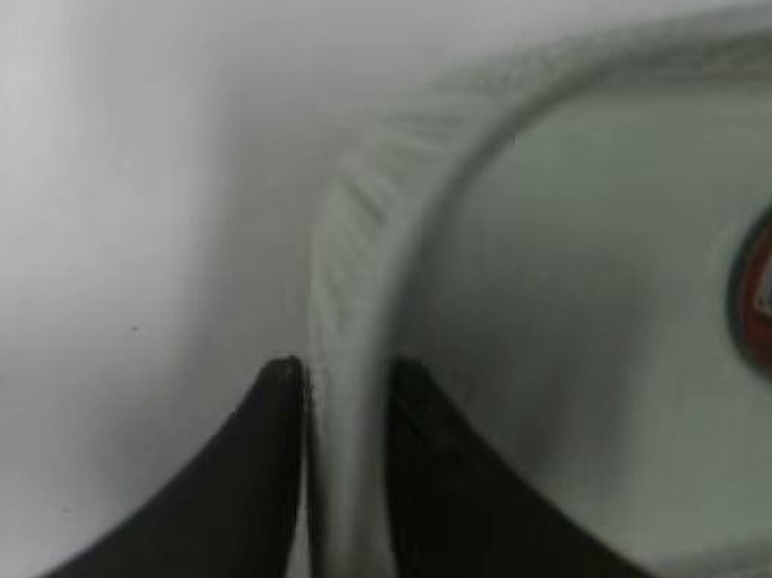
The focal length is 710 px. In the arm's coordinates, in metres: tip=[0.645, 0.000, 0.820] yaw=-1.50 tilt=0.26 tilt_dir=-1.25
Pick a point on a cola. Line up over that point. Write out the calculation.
Cola: at (769, 291)
Going straight down, the gripper lands at: (298, 323)
Gap right in the image: about 0.112 m
Gap up in the image: about 0.002 m
Image right, in the arm's axes = (cos(yaw), sin(yaw)) = (cos(-1.50), sin(-1.50)) = (0.071, -0.997)
Image up, in the arm's axes = (-sin(yaw), cos(yaw)) = (0.997, 0.071)
Move = gap right * image right + gap up * image up = 0.112 * (0.071, -0.997) + 0.002 * (0.997, 0.071) = (0.010, -0.112) m
Target = tip + move = (0.645, 0.000) + (0.010, -0.112) = (0.655, -0.112) m
Distance to move = sqrt(0.010^2 + (-0.112)^2) = 0.112 m
Lined up before moving (within 0.02 m)? 0.112 >= 0.02, so no
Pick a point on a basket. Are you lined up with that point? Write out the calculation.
Basket: at (358, 248)
Going straight down, the gripper lands at: (298, 323)
Gap right in the image: about 0.014 m
Gap up in the image: about 0.016 m
Image right, in the arm's axes = (cos(yaw), sin(yaw)) = (cos(-1.50), sin(-1.50)) = (0.071, -0.997)
Image up, in the arm's axes = (-sin(yaw), cos(yaw)) = (0.997, 0.071)
Move = gap right * image right + gap up * image up = 0.014 * (0.071, -0.997) + 0.016 * (0.997, 0.071) = (0.017, -0.013) m
Target = tip + move = (0.645, 0.000) + (0.017, -0.013) = (0.662, -0.013) m
Distance to move = sqrt(0.017^2 + (-0.013)^2) = 0.021 m
Lined up (within 0.02 m)? 0.021 >= 0.02, so no
